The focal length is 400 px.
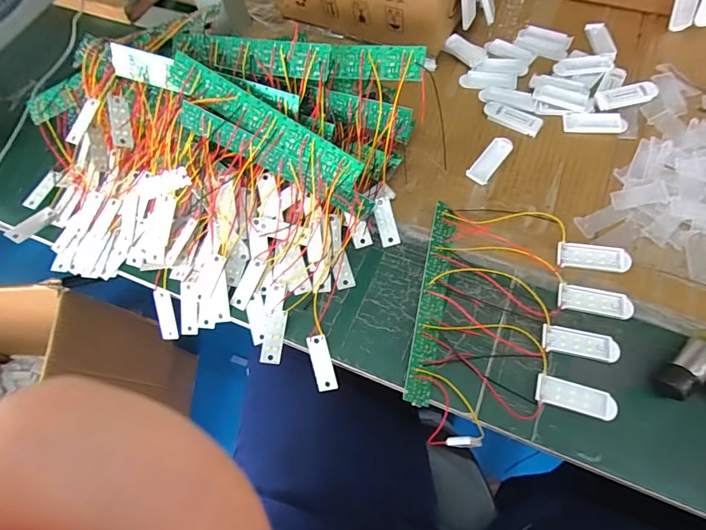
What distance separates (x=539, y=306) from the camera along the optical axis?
1.106ft

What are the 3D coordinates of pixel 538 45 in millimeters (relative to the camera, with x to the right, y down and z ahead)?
(206, -245, 450)

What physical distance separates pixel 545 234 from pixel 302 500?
0.333 meters

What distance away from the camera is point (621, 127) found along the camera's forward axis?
39.0cm

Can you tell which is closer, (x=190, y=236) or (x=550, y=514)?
(x=190, y=236)

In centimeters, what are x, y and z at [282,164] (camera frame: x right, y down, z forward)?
(-6.0, -8.5, 34.2)

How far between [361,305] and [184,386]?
72.9 centimetres

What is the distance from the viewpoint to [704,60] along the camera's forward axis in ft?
1.406

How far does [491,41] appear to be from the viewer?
456 millimetres

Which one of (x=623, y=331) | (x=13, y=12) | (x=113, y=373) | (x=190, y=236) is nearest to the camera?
(x=623, y=331)

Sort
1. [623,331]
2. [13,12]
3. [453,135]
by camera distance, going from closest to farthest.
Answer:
[623,331] → [453,135] → [13,12]

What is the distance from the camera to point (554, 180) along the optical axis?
1.257 ft

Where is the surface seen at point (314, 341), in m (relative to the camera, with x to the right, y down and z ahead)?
(-0.032, 0.064, 0.336)

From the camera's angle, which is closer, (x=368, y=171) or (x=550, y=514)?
(x=368, y=171)

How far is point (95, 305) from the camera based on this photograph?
25.52 inches

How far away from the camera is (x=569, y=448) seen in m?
0.298

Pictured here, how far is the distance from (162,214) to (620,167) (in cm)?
42.5

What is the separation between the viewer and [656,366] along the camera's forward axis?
31.5cm

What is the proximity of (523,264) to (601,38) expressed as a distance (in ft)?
0.988

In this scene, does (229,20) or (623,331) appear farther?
(229,20)

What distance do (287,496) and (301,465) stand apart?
0.103 ft

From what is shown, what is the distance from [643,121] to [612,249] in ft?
0.503

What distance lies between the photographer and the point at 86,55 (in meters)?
0.375
